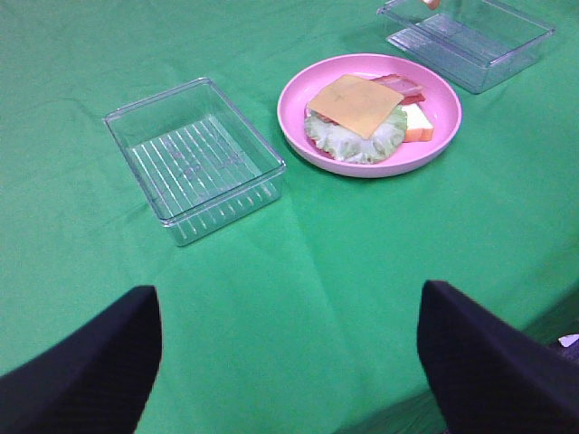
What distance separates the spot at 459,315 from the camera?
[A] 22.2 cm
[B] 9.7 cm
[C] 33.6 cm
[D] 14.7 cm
[B] 9.7 cm
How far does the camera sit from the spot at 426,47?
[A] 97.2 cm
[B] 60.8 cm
[B] 60.8 cm
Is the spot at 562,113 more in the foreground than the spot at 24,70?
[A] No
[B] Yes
[B] Yes
